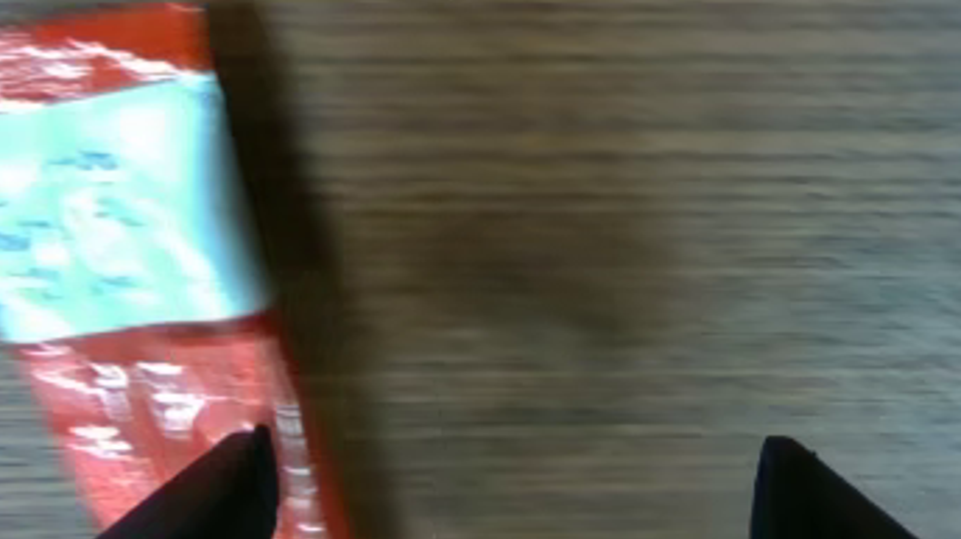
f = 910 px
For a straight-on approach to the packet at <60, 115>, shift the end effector 4.2 cm left and 3.9 cm up.
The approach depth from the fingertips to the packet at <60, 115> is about 0.6 cm.
